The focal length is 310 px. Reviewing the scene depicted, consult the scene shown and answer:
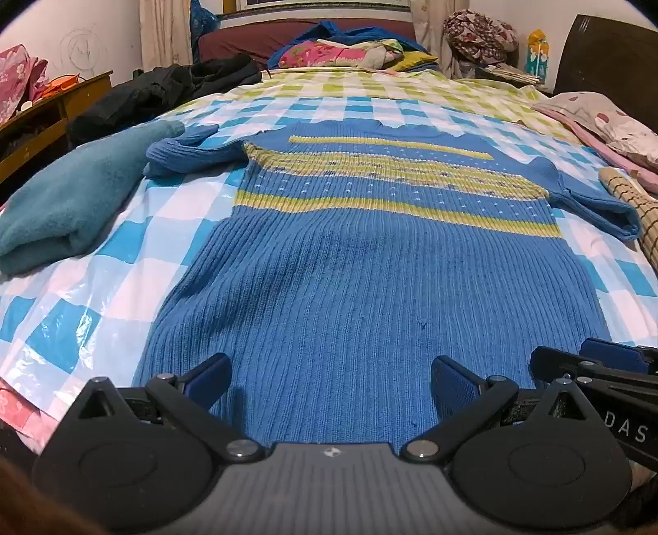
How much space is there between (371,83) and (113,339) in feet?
3.015

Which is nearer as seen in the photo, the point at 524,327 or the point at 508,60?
the point at 524,327

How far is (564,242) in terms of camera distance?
22.5 cm

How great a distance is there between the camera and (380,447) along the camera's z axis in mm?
60

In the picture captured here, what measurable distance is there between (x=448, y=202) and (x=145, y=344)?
27.2 centimetres

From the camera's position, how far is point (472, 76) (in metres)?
1.470

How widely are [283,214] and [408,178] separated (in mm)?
131

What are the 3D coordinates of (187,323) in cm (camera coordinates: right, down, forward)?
(-8.6, 2.2, 16.6)

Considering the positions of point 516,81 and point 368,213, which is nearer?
point 368,213

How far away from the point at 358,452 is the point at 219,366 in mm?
79

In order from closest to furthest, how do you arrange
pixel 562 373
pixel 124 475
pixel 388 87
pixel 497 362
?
pixel 124 475, pixel 562 373, pixel 497 362, pixel 388 87

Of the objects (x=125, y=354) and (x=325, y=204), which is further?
(x=325, y=204)

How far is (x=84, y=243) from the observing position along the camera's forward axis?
0.732 ft

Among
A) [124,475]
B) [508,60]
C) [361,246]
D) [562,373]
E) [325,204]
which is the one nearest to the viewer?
[124,475]

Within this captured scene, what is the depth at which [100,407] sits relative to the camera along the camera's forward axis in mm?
69

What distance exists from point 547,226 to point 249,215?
11.14 inches

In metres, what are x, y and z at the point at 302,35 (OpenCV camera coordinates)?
(-0.190, -1.578, 1.421)

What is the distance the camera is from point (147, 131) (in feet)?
1.117

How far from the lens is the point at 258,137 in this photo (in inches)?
13.68

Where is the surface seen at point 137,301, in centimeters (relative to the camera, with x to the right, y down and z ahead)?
(-14.1, 1.0, 18.9)

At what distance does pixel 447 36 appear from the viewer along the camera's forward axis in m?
1.378

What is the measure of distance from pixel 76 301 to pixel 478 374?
0.295 m

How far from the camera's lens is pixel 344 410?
0.461 ft
